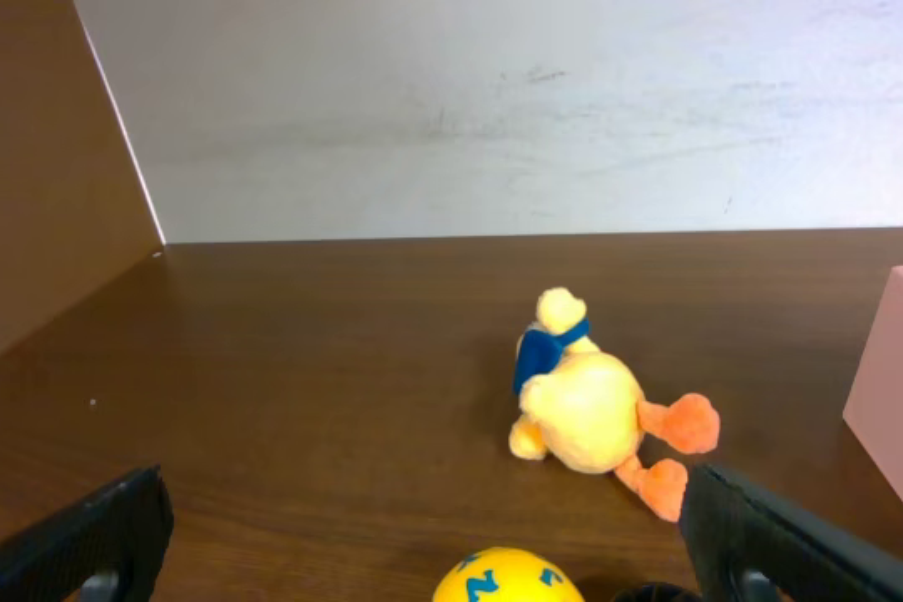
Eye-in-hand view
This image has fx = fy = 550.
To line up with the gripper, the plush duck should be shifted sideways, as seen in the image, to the left.
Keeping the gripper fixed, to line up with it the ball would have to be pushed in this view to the left.
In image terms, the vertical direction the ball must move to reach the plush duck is up.
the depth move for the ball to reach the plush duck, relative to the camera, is farther
